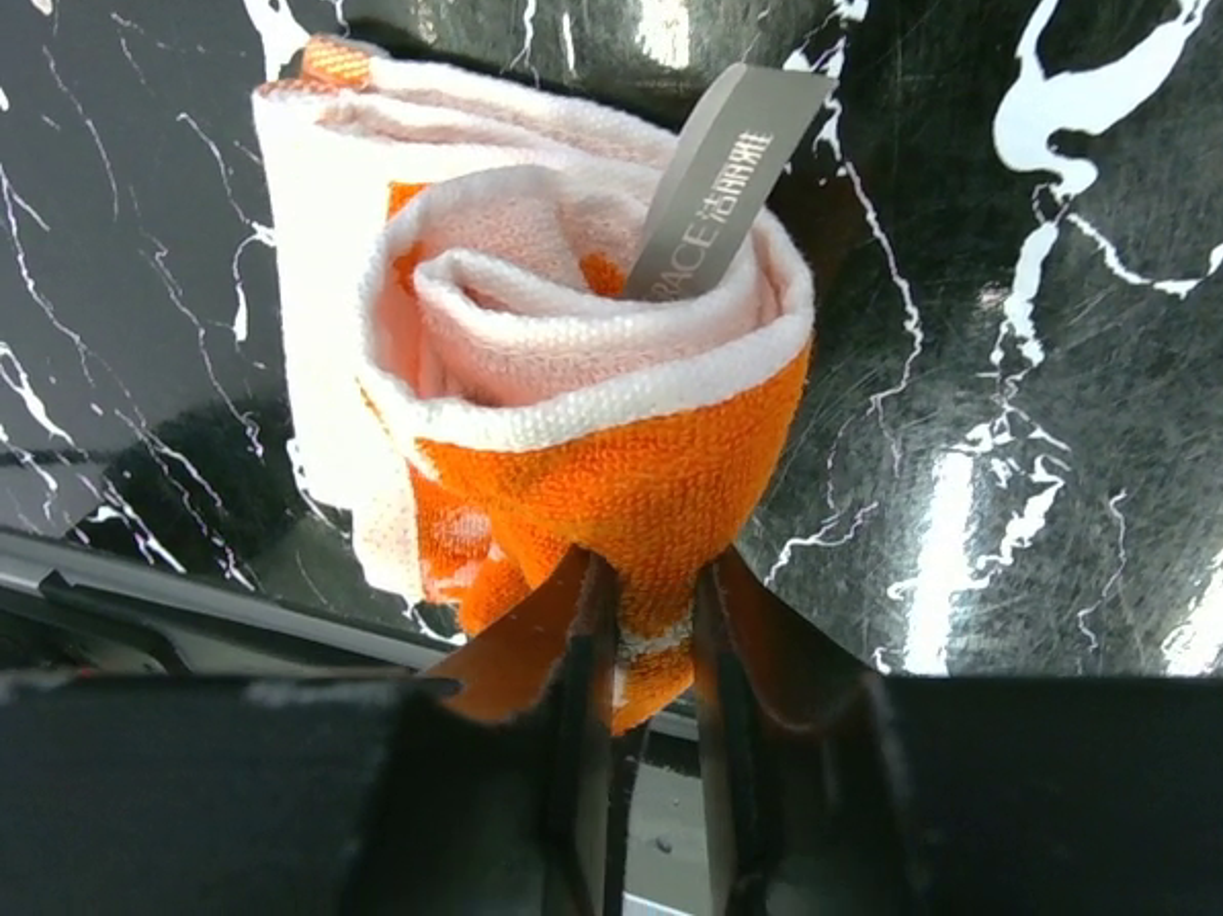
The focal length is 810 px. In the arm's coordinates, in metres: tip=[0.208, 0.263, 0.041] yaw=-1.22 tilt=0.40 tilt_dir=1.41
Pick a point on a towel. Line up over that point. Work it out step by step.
Towel: at (498, 412)
Where the gripper would land: (707, 435)
Gap right in the image ≈ -0.008 m
Gap up in the image ≈ 0.049 m
Image right, in the arm's axes = (cos(yaw), sin(yaw)) = (cos(-1.22), sin(-1.22)) = (0.344, -0.939)
Image up, in the arm's axes = (-sin(yaw), cos(yaw)) = (0.939, 0.344)
Move = gap right * image right + gap up * image up = -0.008 * (0.344, -0.939) + 0.049 * (0.939, 0.344) = (0.043, 0.024) m
New position = tip + move = (0.208, 0.263) + (0.043, 0.024) = (0.251, 0.287) m
Length of the move = sqrt(0.043^2 + 0.024^2) = 0.049 m
Already lined up (within 0.02 m)? 0.049 >= 0.02, so no
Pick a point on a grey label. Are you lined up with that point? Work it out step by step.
Grey label: at (752, 115)
Where the gripper would land: (707, 435)
Gap right in the image ≈ 0.008 m
Gap up in the image ≈ 0.069 m
Image right, in the arm's axes = (cos(yaw), sin(yaw)) = (cos(-1.22), sin(-1.22)) = (0.344, -0.939)
Image up, in the arm's axes = (-sin(yaw), cos(yaw)) = (0.939, 0.344)
Move = gap right * image right + gap up * image up = 0.008 * (0.344, -0.939) + 0.069 * (0.939, 0.344) = (0.068, 0.016) m
New position = tip + move = (0.208, 0.263) + (0.068, 0.016) = (0.276, 0.279) m
Length of the move = sqrt(0.068^2 + 0.016^2) = 0.070 m
Lined up (within 0.02 m)? 0.070 >= 0.02, so no
